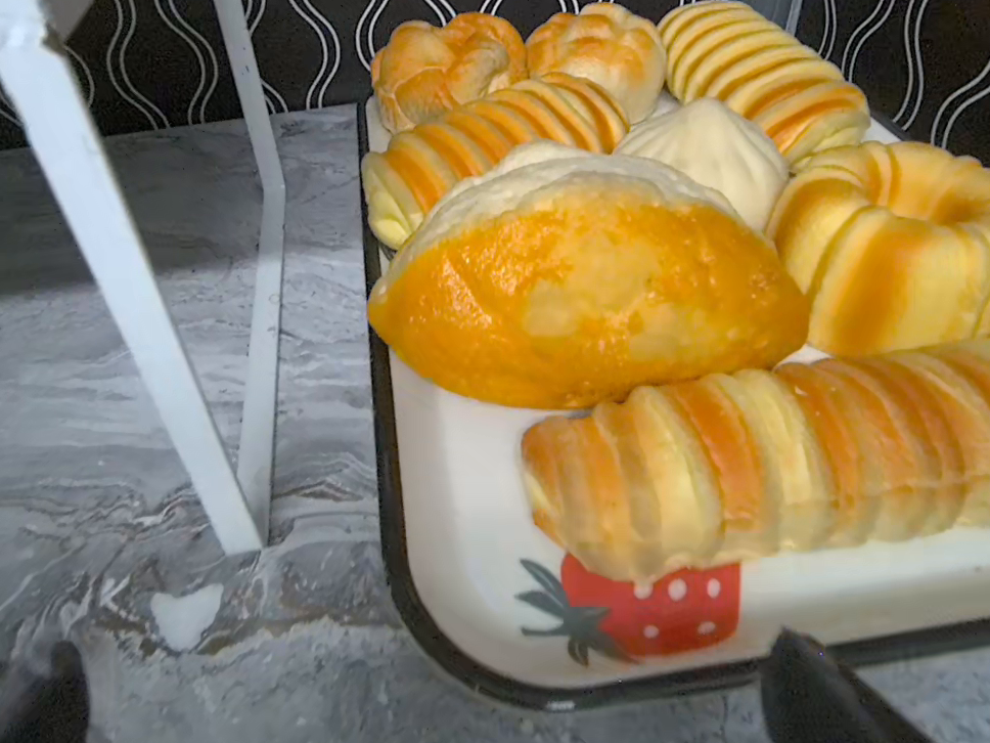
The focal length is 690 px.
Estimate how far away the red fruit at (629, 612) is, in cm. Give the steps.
Real span ≈ 5.3 cm
Opposite edges: (535, 607), (737, 618)
Apparent span = √((737 − 535)² + (618 − 607)²) = 202 px
Distance = focal length × real span ÷ apparent span = 690 × 5.3 ÷ 202 = 18.1 cm
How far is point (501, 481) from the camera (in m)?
0.218
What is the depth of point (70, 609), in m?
0.206
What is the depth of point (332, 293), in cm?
30.6
